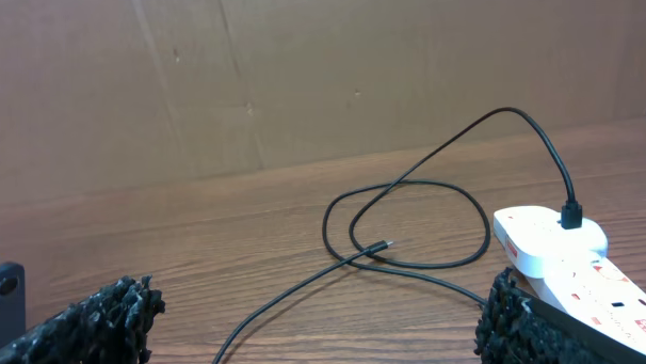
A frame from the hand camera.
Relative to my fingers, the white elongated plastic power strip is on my right.
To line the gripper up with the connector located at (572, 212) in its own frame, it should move 20cm to the right and 7cm down.
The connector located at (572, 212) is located 27cm from the end effector's fingertips.
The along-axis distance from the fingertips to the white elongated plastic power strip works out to 13cm.
